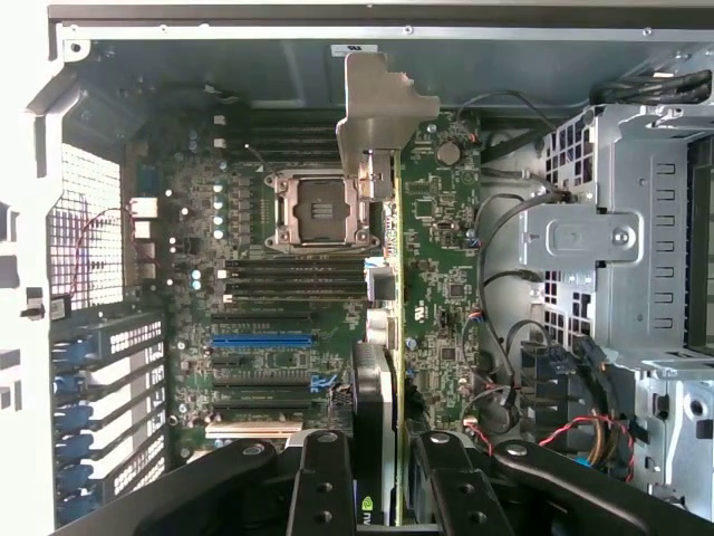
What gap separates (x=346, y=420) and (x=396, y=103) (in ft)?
0.307

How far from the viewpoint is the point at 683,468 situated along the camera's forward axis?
30.1cm

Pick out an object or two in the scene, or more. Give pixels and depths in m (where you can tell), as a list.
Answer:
- motherboard (446, 223): 0.390 m
- metal drive cage (625, 247): 0.321 m
- gpu (387, 336)
- CPU socket (318, 211): 0.394 m

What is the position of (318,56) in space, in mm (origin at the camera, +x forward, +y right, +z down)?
(293, -25, -145)

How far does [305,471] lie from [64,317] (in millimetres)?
244

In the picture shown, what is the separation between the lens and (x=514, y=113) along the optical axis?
0.395 metres

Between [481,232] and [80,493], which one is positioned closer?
[80,493]

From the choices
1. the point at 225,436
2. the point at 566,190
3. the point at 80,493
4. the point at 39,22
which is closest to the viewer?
the point at 39,22

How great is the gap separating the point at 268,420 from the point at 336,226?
0.617 ft

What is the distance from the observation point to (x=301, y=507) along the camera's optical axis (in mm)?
76

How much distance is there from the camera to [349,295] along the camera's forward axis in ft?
1.305

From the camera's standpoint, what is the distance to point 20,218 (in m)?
0.246

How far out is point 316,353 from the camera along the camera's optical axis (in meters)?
0.401

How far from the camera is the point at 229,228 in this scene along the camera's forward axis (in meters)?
0.395

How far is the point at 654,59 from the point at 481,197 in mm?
162

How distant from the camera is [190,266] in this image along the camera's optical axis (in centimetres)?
39.6

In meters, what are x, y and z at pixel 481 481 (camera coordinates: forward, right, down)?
(0.084, 0.024, 0.040)

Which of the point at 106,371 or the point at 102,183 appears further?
the point at 102,183
